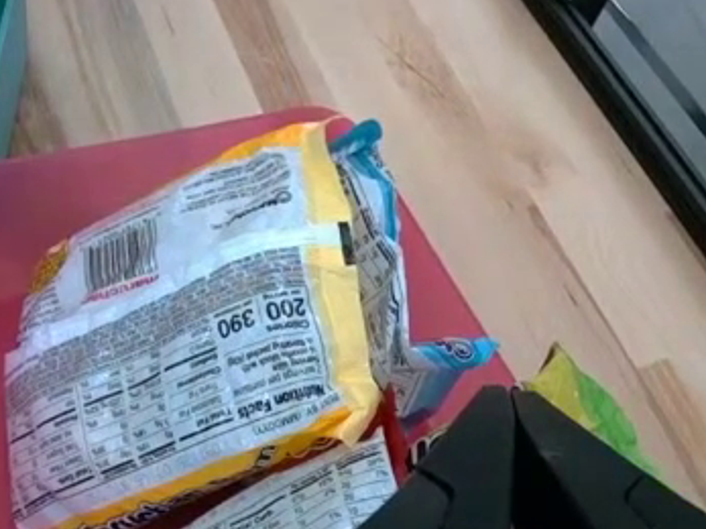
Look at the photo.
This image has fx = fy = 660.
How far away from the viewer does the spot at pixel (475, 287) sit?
34.0 cm from the camera.
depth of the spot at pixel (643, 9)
The spot at pixel (643, 9) sits about 233.0 cm away.
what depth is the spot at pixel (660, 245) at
Looks like 38.6 cm.
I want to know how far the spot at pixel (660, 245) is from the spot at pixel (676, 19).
236.9 cm or so.
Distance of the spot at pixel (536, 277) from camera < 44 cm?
Yes.
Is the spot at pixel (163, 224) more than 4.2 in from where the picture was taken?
Yes.
